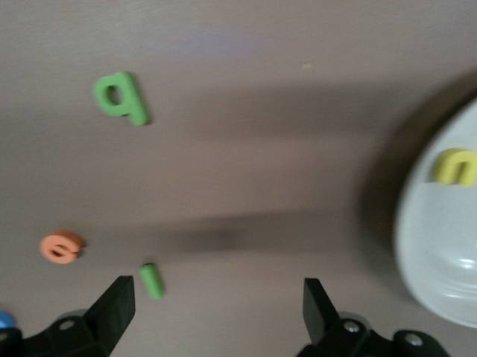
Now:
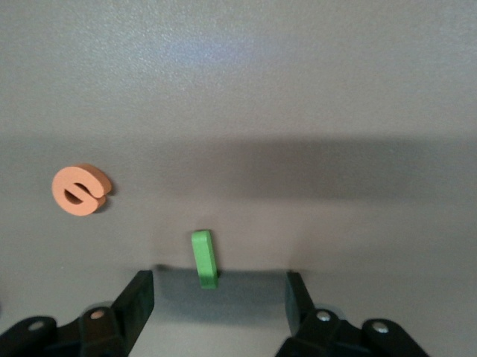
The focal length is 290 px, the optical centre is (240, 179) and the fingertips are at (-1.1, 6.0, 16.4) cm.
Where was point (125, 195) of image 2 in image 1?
[94, 246]
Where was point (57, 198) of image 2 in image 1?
[44, 255]
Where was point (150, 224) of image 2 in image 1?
[113, 262]
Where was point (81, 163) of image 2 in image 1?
[59, 229]
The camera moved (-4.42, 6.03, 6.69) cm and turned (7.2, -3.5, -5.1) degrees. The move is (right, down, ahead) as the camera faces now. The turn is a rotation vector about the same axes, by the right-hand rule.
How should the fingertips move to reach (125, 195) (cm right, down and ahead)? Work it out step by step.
Same point in image 1: (94, 246)
Lens distortion: small
Corrected for the turn = (94, 246) rotated by (-7.2, 3.5, 5.1) degrees = (104, 270)
Shift in y = 270 - 195 = 75 px
Pixels from centre = 270 - 179 = 91 px
Depth = (focal length * move down - pixels from centre * move ahead) / shift = (290 * 6.03 - 91 * 6.69) / 75 = (1748.7 - 608.79) / 75 = 1139.91 / 75 = 15.2 cm
Right of the camera = (x - centre x) * depth / focal length = (125 - 240) * 15.2 / 290 = -6.0 cm
Down from the camera = (y - centre y) * depth / focal length = (195 - 179) * 15.2 / 290 = 0.8 cm
From the fingertips = (right, down, depth) - fingertips = (-6.0, 0.8, 15.2) - (-1.1, 6.0, 16.4) = (-4.9, -5.2, -1.2) cm
Between the fingers? no
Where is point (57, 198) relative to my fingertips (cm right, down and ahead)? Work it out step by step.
Same point in image 1: (44, 255)
Lens distortion: small
Corrected for the turn = (44, 255) rotated by (-7.2, 3.5, 5.1) degrees = (55, 274)
Shift in y = 274 - 198 = 76 px
Pixels from centre = 274 - 179 = 95 px
Depth = (focal length * move down - pixels from centre * move ahead) / shift = (290 * 6.03 - 95 * 6.69) / 76 = (1748.7 - 635.55) / 76 = 1113.15 / 76 = 14.6 cm
Right of the camera: about -9.4 cm
Down from the camera: about 0.9 cm
From the fingertips = (right, down, depth) - fingertips = (-9.4, 0.9, 14.6) - (-1.1, 6.0, 16.4) = (-8.3, -5.1, -1.8) cm
Between the fingers? no
